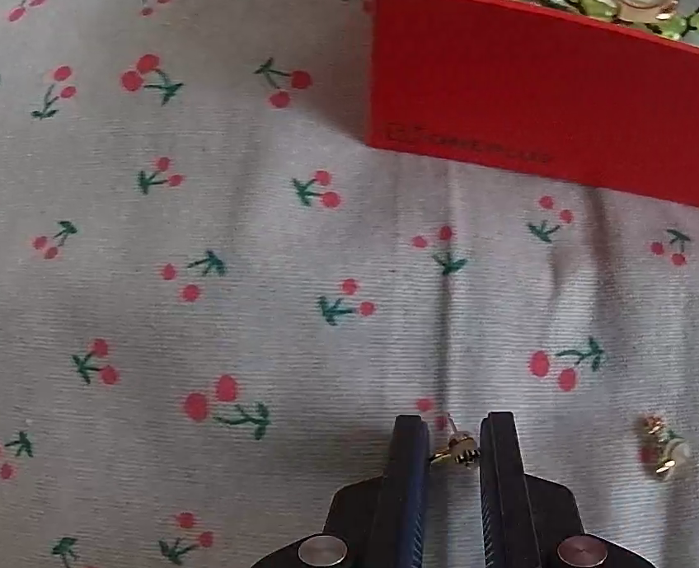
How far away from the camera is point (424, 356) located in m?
0.132

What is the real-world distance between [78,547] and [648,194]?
0.166 meters

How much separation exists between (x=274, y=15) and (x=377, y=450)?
119mm

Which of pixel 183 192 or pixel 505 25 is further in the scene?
pixel 183 192

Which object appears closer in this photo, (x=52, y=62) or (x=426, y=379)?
(x=426, y=379)

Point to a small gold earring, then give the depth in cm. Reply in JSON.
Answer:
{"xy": [455, 452], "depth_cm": 12.5}

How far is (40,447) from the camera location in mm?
127

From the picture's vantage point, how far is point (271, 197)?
14.2cm

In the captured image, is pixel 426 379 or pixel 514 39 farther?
pixel 426 379

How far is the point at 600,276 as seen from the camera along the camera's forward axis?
0.138 m

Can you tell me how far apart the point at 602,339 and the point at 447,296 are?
0.039m

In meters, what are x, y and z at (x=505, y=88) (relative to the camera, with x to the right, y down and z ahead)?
(0.032, -0.041, 0.119)

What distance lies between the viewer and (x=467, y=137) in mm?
138

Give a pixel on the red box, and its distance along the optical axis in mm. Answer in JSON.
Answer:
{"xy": [626, 124], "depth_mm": 120}

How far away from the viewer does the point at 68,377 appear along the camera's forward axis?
0.432ft

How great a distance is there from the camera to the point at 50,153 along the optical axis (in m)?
0.147

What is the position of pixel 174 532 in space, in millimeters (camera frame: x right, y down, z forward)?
(-40, 54, 122)

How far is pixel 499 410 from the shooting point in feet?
0.419

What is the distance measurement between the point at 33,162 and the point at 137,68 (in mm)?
38
